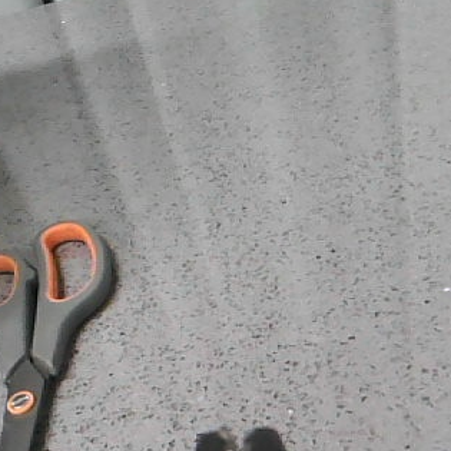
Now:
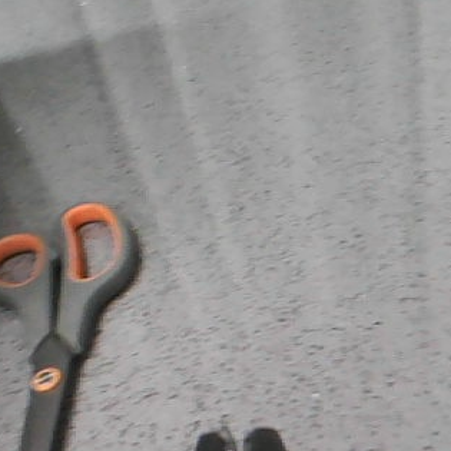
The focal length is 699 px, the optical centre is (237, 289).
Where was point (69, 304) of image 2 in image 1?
[45, 325]
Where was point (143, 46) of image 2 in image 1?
[122, 64]
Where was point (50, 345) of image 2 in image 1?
[25, 368]
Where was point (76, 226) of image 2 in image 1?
[53, 246]
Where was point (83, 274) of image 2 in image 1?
[60, 294]
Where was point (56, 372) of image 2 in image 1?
[31, 395]
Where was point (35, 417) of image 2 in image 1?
[8, 442]
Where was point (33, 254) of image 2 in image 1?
[9, 275]
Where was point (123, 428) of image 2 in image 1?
[99, 450]
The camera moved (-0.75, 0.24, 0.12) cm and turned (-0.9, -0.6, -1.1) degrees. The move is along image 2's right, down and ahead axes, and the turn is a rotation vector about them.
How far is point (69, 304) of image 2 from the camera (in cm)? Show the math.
Same point in image 1: (45, 325)
Lens distortion: small
Without the rotation = (45, 325) rotated by (0.9, 0.6, 1.1) degrees = (52, 310)
Shift in x = 52 − 69 = -17 px
Pixels from centre = 52 − 237 = -185 px
Depth = (focal length × move right − pixels from centre × move ahead) / shift = (699 × (-0.75) − (-185) × 0.12) / (-17) = (-524.25 − (-22.2)) / (-17) = -502.05 / (-17) = 29.5 cm
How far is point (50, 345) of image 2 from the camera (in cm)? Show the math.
Same point in image 1: (25, 368)
Lens distortion: small
Without the rotation = (25, 368) rotated by (0.9, 0.6, 1.1) degrees = (32, 353)
Shift in x = 32 − 50 = -18 px
Pixels from centre = 32 − 237 = -205 px
Depth = (focal length × move right − pixels from centre × move ahead) / shift = (699 × (-0.75) − (-205) × 0.12) / (-18) = (-524.25 − (-24.6)) / (-18) = -499.65 / (-18) = 27.8 cm
